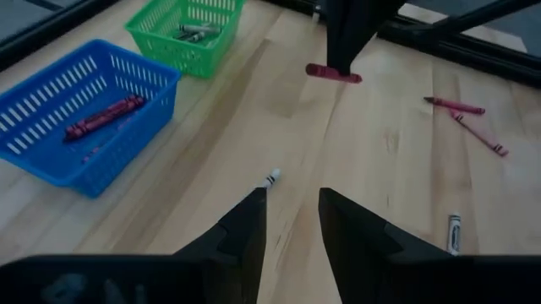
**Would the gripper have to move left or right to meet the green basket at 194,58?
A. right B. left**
B

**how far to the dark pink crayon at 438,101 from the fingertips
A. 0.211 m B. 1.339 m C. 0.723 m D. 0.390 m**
D

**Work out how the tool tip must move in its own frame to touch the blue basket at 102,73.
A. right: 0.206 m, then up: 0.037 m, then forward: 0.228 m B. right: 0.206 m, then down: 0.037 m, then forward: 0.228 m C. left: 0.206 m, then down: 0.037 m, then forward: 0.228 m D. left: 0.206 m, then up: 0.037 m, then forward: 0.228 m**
D

